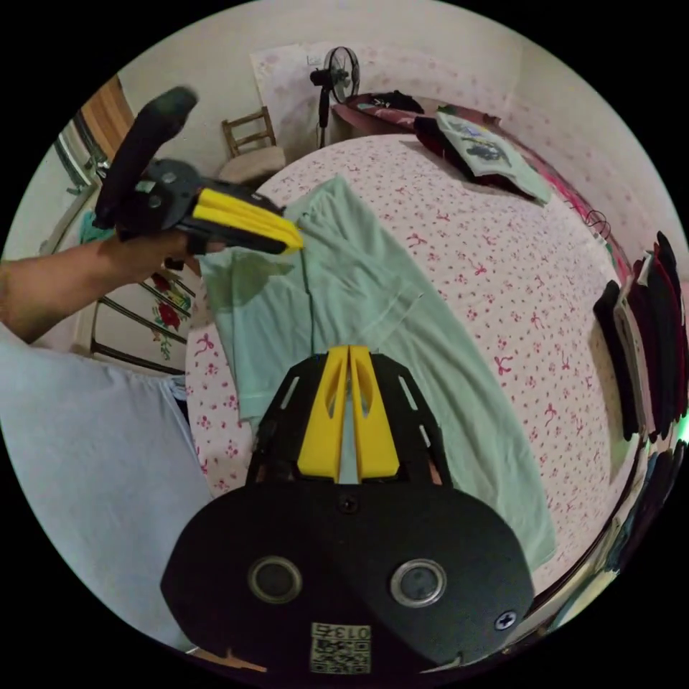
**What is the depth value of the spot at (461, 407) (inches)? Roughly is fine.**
8 inches

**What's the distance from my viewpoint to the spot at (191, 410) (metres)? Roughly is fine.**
0.20 metres

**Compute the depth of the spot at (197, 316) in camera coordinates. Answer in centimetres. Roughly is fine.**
23 centimetres

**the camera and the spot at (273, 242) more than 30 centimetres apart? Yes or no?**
no

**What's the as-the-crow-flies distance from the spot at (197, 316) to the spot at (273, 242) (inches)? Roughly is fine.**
7 inches

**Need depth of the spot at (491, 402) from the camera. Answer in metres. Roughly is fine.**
0.19 metres

